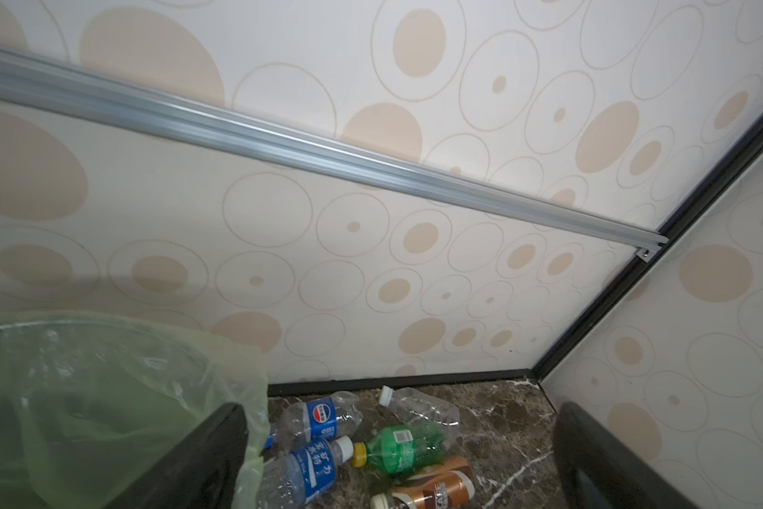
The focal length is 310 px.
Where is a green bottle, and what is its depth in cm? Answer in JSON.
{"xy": [406, 447], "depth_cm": 50.1}
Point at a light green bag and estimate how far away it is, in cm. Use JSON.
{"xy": [85, 392], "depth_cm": 24.3}
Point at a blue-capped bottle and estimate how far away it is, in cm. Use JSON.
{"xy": [326, 417], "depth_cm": 49.2}
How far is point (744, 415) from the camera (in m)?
0.54
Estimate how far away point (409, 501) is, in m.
0.46
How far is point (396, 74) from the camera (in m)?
0.33
